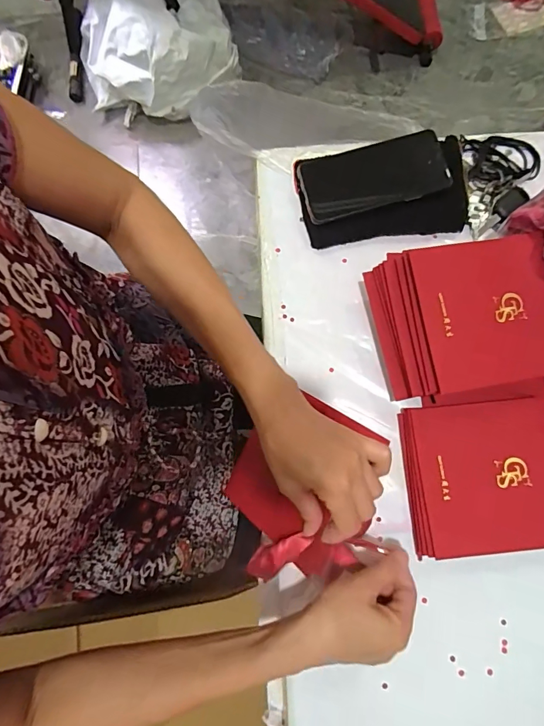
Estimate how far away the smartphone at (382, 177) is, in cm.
47.5
